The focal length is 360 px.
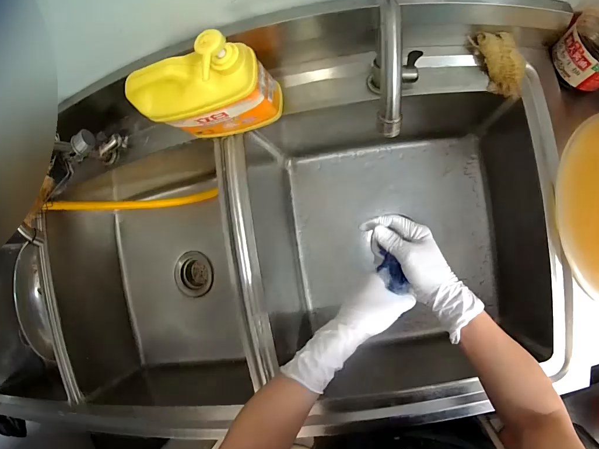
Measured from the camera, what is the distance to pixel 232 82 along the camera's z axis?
0.37 metres

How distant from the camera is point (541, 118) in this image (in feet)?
1.49

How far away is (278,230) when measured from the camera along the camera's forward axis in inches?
29.36

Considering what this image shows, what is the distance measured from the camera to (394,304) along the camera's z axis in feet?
1.35

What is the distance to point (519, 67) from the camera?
1.453 ft

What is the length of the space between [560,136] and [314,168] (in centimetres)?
51.4

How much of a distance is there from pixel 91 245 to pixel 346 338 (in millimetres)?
735

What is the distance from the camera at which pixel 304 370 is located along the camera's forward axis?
1.201ft

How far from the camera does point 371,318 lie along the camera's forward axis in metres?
0.40

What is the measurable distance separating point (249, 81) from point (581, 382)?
2.209ft

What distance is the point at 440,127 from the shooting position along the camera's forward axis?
2.315 ft

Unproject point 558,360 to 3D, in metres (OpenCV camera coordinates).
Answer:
(0.413, 0.211, 0.436)

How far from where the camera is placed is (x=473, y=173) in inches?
28.80

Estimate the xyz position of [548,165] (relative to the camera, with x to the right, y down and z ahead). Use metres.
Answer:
(0.376, -0.106, 0.453)

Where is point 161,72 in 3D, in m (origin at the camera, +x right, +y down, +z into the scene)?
(-0.158, -0.171, 0.354)
